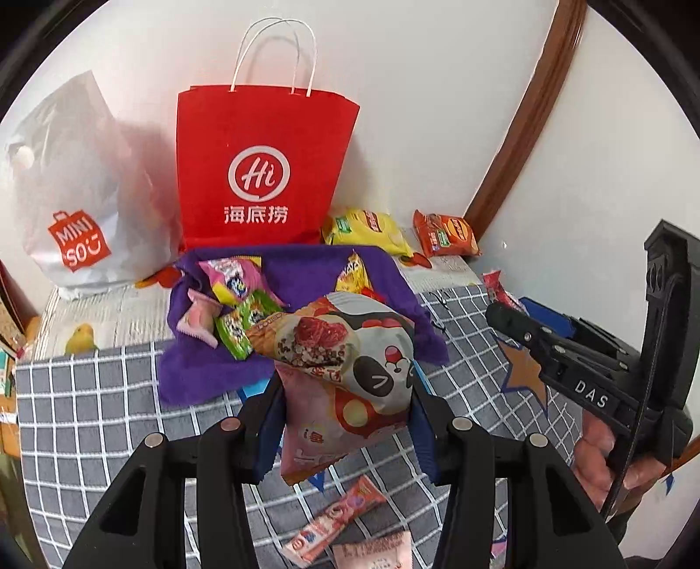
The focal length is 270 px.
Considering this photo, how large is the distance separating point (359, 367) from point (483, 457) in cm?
4.9

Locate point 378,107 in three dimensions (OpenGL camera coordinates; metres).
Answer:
(0.057, 0.349, -0.380)

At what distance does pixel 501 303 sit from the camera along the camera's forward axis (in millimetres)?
158

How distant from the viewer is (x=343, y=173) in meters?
0.473

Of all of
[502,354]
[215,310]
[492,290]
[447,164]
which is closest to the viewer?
[492,290]

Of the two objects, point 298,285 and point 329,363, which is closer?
point 329,363

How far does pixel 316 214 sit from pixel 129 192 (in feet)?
0.911

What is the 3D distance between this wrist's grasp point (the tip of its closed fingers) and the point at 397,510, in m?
0.212

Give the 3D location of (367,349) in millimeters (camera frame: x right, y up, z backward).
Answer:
(7, -15, -91)

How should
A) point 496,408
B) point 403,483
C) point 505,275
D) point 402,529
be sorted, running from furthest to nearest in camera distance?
point 505,275 > point 496,408 > point 403,483 > point 402,529

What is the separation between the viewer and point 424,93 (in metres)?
0.372

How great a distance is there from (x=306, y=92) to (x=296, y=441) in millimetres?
432

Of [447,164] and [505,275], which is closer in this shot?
[447,164]

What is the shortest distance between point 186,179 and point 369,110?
0.322 meters

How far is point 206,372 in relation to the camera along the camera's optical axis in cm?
24.2

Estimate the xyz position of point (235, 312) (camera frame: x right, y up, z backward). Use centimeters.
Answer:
(-12.8, -0.9, -29.4)

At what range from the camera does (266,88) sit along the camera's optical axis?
28.8 centimetres

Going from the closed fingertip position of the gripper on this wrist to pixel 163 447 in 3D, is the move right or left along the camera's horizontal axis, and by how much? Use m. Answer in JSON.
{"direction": "left", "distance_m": 0.054}

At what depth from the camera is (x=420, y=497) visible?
23.5 cm

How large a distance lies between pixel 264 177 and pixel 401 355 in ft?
1.053

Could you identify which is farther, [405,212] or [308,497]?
[405,212]

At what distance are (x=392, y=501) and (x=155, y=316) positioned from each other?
0.375 metres

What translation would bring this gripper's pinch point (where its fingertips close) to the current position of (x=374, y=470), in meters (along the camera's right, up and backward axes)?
(0.032, -0.147, -0.124)

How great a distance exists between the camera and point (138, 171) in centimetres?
25.1

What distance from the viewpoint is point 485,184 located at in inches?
23.38

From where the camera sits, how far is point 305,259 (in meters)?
0.433

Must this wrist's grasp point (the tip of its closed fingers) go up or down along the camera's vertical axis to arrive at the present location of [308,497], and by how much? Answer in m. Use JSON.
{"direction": "down", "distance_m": 0.158}
